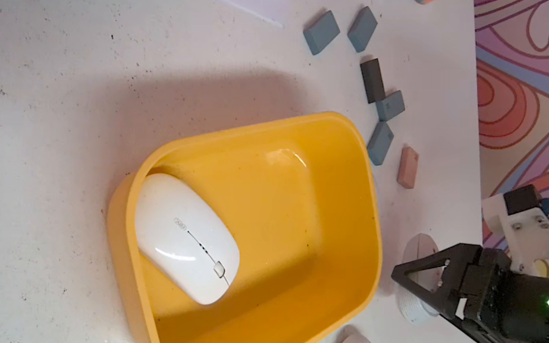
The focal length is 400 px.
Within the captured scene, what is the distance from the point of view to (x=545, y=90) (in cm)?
77.7

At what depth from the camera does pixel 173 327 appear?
0.294m

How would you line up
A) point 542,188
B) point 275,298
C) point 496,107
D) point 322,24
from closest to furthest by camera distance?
1. point 275,298
2. point 322,24
3. point 542,188
4. point 496,107

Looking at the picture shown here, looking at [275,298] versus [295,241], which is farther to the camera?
[295,241]

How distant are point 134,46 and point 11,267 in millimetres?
176

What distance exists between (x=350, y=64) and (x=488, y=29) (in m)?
0.480

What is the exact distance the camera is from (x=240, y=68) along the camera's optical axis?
37.5cm

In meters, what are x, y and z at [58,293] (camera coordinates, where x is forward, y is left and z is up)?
(0.238, 0.144, -0.076)

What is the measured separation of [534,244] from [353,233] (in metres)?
0.173

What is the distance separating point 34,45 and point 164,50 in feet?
0.326

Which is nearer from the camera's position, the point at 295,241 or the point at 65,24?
the point at 65,24

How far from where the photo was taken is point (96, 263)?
259mm

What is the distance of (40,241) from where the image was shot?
0.770ft

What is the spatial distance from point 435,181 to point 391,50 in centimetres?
17.7

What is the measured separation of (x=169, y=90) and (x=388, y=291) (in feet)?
1.140

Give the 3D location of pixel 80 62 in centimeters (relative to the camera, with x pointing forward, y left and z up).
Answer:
(27.1, 13.7, 7.2)

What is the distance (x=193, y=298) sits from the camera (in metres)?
0.291

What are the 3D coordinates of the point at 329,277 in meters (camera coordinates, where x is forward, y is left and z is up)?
(0.400, -0.051, -0.099)

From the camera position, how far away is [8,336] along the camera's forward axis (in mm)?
213

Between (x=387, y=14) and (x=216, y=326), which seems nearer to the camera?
(x=216, y=326)

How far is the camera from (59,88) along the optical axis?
0.258m

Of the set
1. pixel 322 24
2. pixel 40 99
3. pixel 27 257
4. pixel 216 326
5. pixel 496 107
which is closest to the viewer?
pixel 27 257

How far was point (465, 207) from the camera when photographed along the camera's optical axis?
657mm
